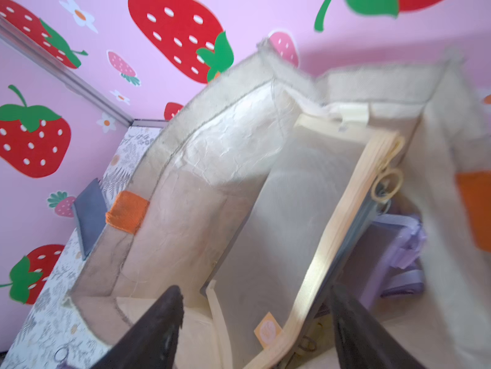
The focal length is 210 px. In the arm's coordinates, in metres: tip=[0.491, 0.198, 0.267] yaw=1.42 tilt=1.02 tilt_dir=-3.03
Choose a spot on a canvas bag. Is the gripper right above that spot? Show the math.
Canvas bag: at (202, 153)
Going straight down, the gripper lands at: (293, 300)
Offset right in the picture ≈ -0.104 m
Offset up in the picture ≈ 0.150 m
Picture right, in the arm's axes = (cos(yaw), sin(yaw)) = (cos(1.42), sin(1.42)) = (0.150, 0.989)
Picture up, in the arm's axes = (-sin(yaw), cos(yaw)) = (-0.989, 0.150)
Move = offset right · picture right + offset up · picture up = -0.104 · (0.150, 0.989) + 0.150 · (-0.989, 0.150) = (-0.164, -0.080) m
Target = tip + move = (0.491, 0.198) + (-0.164, -0.080) = (0.327, 0.118) m
Distance to move = √((-0.164)² + (-0.080)²) = 0.182 m
Lined up (within 0.02 m)? 0.182 ≥ 0.02, so no
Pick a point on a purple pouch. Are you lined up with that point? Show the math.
Purple pouch: at (387, 248)
Going straight down, the gripper lands at: (293, 300)
Offset right in the picture ≈ 0.080 m
Offset up in the picture ≈ 0.042 m
Picture right, in the arm's axes = (cos(yaw), sin(yaw)) = (cos(1.42), sin(1.42)) = (0.150, 0.989)
Picture up, in the arm's axes = (-sin(yaw), cos(yaw)) = (-0.989, 0.150)
Move = offset right · picture right + offset up · picture up = 0.080 · (0.150, 0.989) + 0.042 · (-0.989, 0.150) = (-0.030, 0.085) m
Target = tip + move = (0.491, 0.198) + (-0.030, 0.085) = (0.461, 0.283) m
Distance to move = √((-0.030)² + 0.085²) = 0.090 m
Lined up (within 0.02 m)? 0.090 ≥ 0.02, so no
